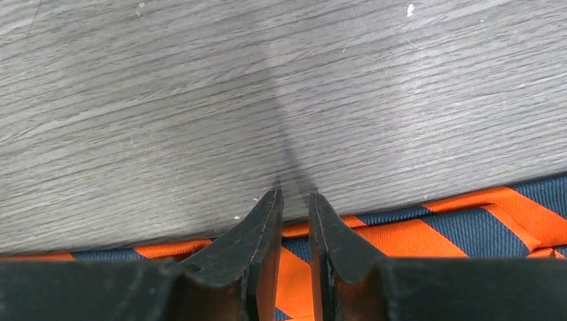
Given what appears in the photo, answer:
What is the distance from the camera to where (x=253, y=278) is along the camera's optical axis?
0.07 m

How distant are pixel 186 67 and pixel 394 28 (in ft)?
0.25

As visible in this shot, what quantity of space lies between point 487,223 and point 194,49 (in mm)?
131

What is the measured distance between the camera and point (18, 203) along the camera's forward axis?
15.5 centimetres

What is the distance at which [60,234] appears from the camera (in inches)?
6.28

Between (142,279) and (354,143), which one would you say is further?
(354,143)

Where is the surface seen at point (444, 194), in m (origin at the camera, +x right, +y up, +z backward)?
(0.067, -0.014, -0.151)

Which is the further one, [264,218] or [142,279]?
[264,218]

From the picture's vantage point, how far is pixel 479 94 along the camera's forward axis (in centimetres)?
13.7

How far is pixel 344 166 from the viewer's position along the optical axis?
147mm

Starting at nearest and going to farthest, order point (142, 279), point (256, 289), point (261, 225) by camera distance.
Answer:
point (142, 279) < point (256, 289) < point (261, 225)

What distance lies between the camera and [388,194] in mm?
151

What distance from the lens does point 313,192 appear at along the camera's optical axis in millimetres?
151

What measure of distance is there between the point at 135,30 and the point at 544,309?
0.455 ft

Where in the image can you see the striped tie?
(483,223)

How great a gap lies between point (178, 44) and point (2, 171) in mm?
89

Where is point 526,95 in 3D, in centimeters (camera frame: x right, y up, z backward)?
(9.3, 2.5, -13.6)

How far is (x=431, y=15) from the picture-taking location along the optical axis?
0.13 metres
